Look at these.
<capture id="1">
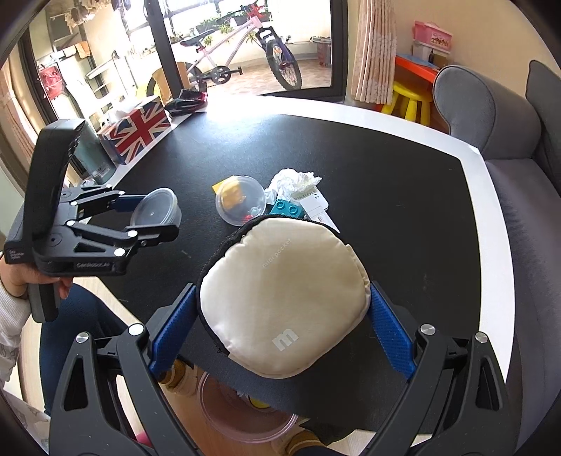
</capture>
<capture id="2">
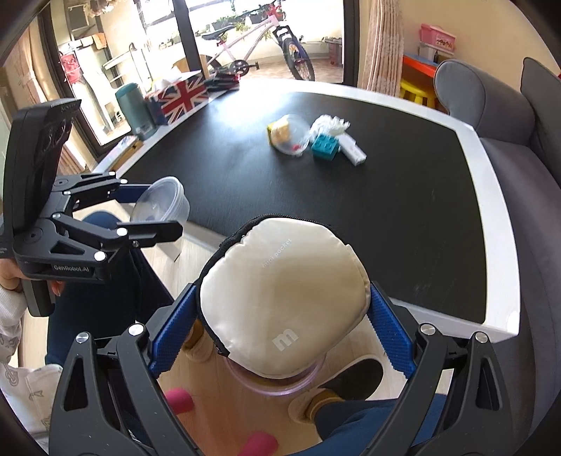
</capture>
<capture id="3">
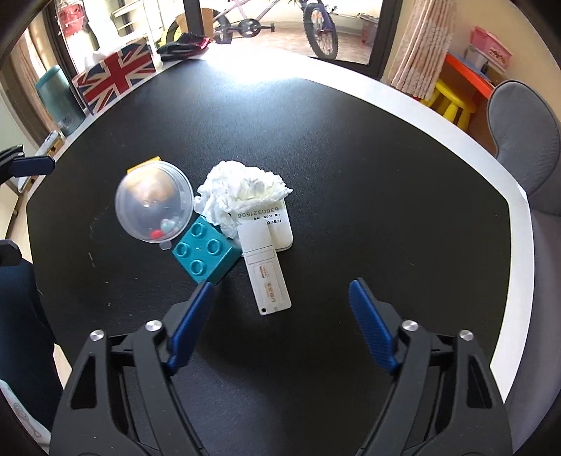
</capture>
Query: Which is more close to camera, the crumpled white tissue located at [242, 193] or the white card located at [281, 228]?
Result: crumpled white tissue
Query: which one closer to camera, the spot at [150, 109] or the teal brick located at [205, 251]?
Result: teal brick located at [205, 251]
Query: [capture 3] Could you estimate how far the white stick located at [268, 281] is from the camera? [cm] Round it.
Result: 12
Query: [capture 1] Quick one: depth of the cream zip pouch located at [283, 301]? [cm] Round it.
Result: 10
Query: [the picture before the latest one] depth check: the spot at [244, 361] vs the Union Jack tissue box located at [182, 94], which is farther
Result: Union Jack tissue box located at [182, 94]
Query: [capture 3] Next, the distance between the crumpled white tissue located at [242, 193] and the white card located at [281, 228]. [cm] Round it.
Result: 4
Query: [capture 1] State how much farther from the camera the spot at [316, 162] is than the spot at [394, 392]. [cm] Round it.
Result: 18
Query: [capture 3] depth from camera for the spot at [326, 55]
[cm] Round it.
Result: 110
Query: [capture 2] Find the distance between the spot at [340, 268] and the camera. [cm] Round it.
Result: 10
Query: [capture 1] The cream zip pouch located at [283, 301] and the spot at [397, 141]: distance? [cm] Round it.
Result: 37
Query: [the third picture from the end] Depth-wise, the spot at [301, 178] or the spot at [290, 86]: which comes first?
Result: spot at [301, 178]
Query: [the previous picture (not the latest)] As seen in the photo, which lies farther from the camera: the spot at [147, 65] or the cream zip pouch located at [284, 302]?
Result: spot at [147, 65]
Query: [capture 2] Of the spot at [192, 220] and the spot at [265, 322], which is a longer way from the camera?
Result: spot at [192, 220]
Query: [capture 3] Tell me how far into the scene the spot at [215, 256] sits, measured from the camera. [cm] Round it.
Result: 12
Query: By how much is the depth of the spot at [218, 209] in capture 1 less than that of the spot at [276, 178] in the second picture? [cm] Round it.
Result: 4
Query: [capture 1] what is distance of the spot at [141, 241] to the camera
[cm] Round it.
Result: 15
